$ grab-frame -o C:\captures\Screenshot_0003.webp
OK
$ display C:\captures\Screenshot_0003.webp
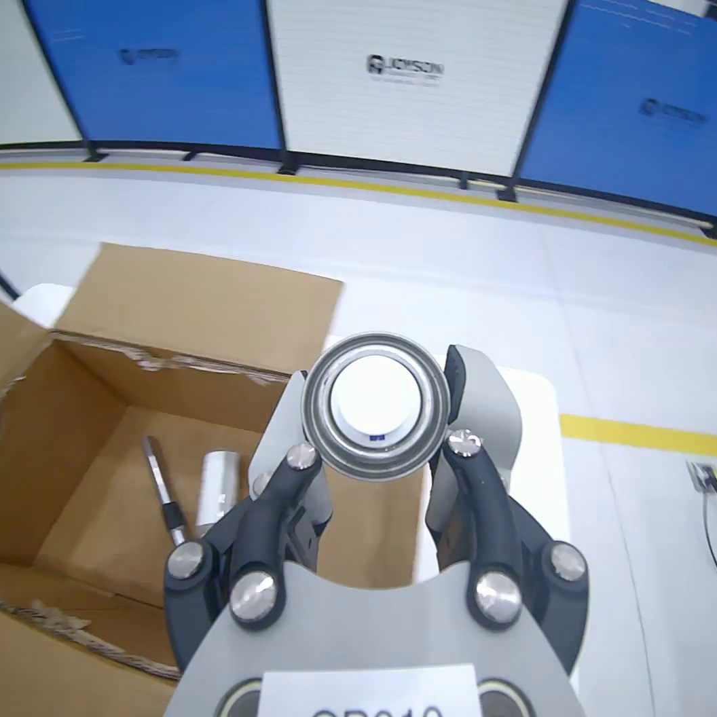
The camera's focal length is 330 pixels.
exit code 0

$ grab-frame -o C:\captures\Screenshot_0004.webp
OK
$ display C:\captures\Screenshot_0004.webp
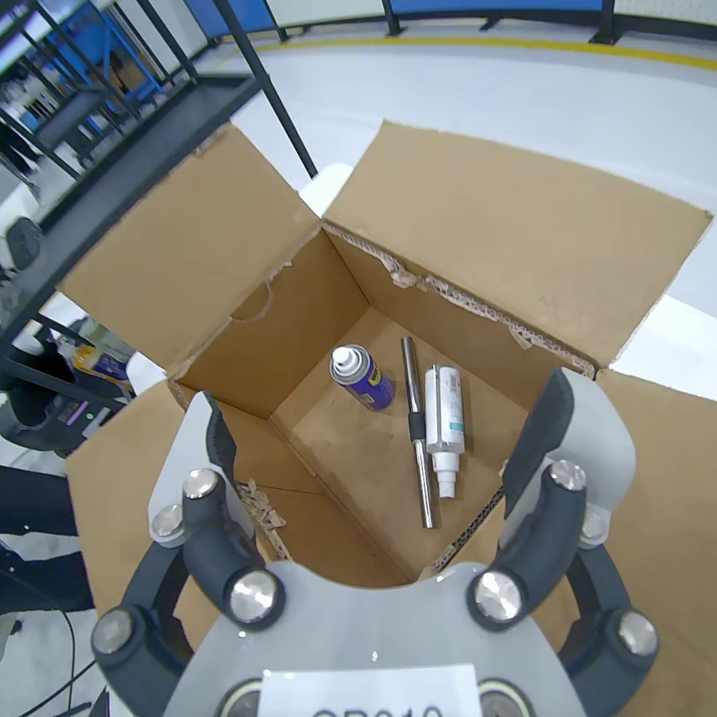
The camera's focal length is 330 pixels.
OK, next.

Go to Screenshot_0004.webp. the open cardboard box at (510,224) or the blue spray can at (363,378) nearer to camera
the open cardboard box
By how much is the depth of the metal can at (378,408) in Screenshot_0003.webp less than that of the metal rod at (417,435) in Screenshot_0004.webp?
26 cm
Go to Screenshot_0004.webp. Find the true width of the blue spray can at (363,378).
approx. 4 cm
